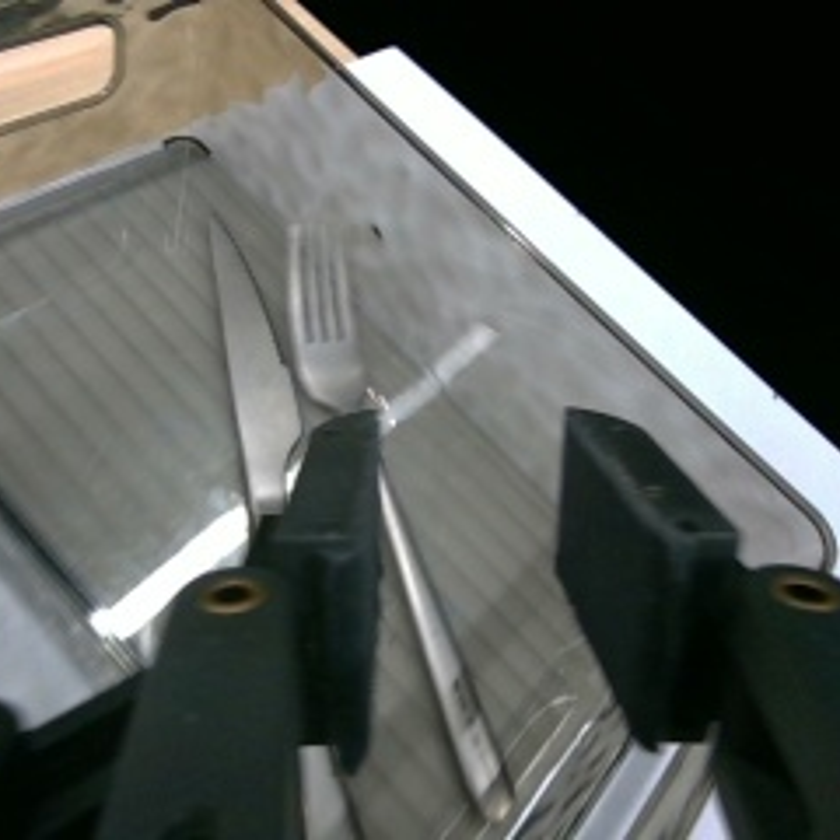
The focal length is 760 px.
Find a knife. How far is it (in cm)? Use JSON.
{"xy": [253, 383], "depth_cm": 25.4}
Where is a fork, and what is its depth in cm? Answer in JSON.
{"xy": [327, 330], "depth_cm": 27.5}
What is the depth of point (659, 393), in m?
0.22
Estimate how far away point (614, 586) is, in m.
0.09
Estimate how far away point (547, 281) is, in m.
0.22
